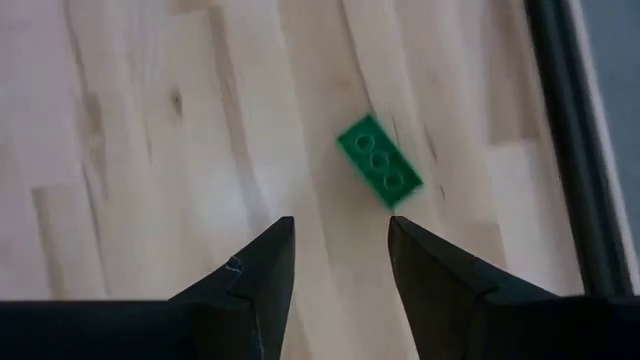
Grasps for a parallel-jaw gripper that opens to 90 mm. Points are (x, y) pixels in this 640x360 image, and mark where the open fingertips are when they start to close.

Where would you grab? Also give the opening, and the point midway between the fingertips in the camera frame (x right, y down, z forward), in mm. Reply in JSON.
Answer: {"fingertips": [[347, 185], [404, 141]], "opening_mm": 54, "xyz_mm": [42, -10, 242]}

